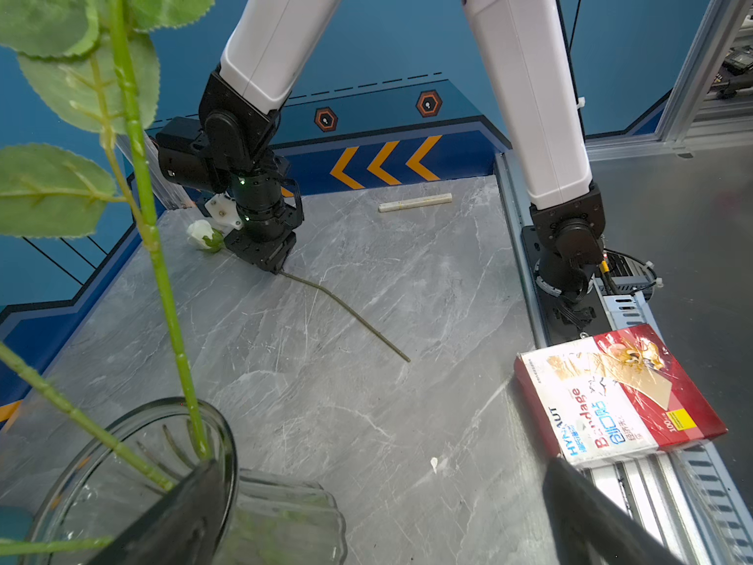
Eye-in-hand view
L/R of the forked green stem at [129, 78] w.r.t. gripper: left
forward end effector travel left to the forked green stem at [129, 78]: 8.1 centimetres
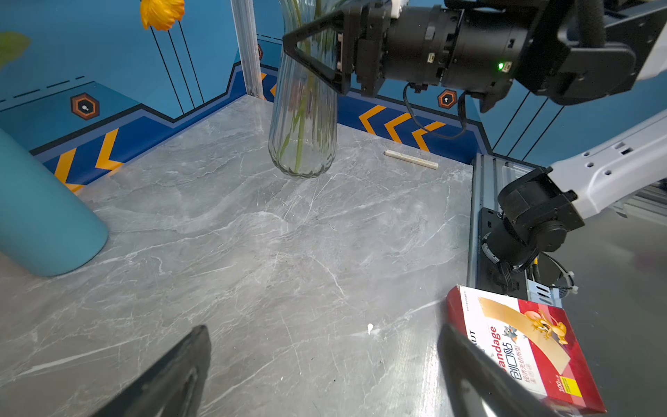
L/R of the blue vase at [54, 233] w.r.t. gripper: left
forward end effector travel left to the blue vase at [54, 233]: 20.4 centimetres
